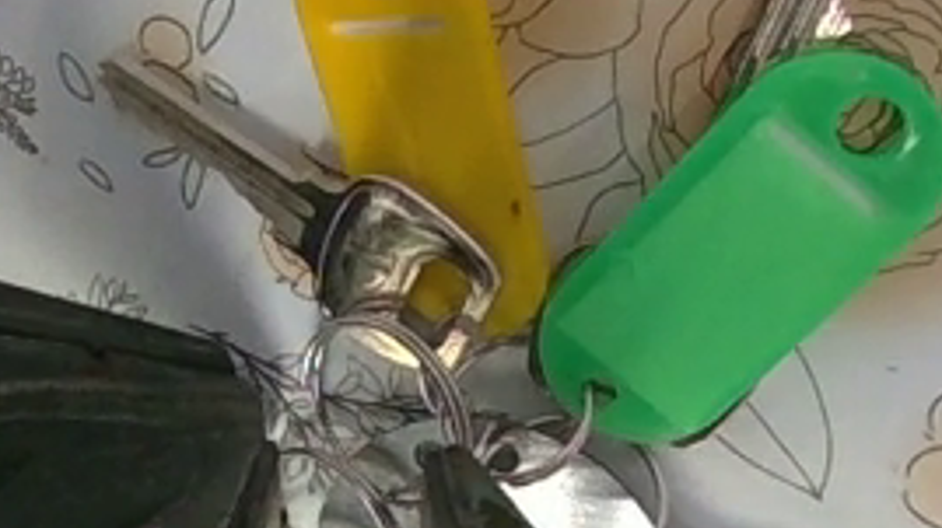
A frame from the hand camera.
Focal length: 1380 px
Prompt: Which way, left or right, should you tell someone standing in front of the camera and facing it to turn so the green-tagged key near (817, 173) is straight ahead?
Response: left

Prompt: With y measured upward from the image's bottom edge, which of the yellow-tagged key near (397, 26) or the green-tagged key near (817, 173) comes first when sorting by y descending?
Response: the yellow-tagged key

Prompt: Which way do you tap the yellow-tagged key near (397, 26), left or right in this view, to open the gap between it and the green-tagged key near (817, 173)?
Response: left

